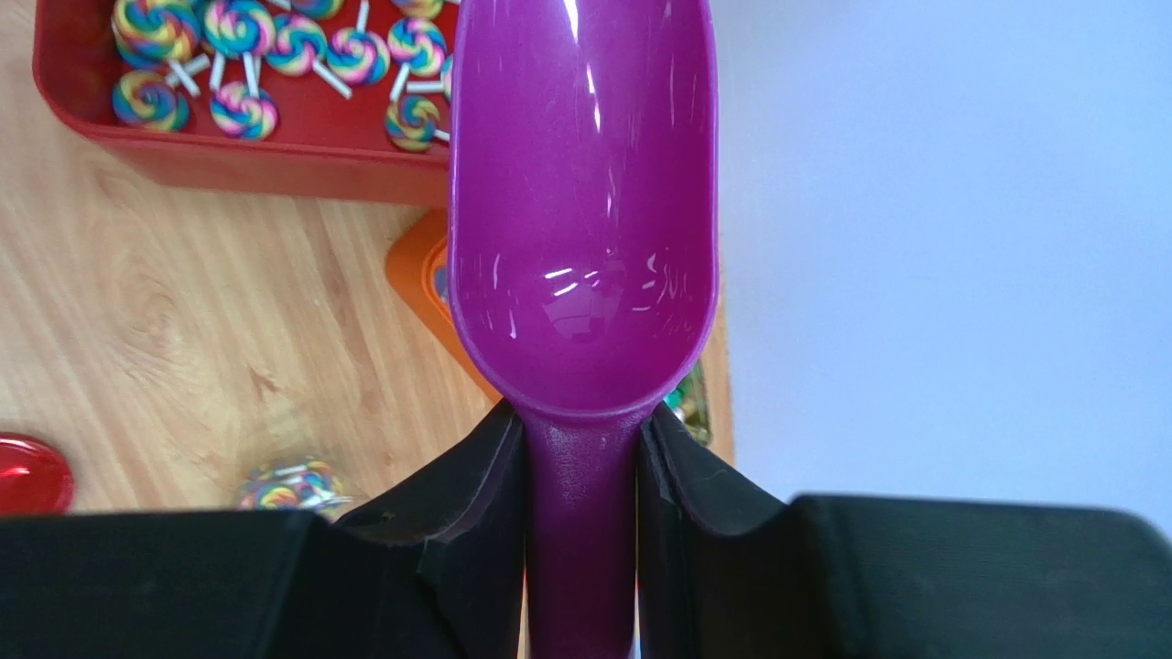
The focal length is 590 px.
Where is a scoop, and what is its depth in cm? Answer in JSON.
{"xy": [583, 88], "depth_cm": 11.4}
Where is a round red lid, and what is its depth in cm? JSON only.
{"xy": [34, 468], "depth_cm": 29.5}
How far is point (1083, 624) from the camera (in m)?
0.029
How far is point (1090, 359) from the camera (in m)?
0.478
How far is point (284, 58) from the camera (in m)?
0.324
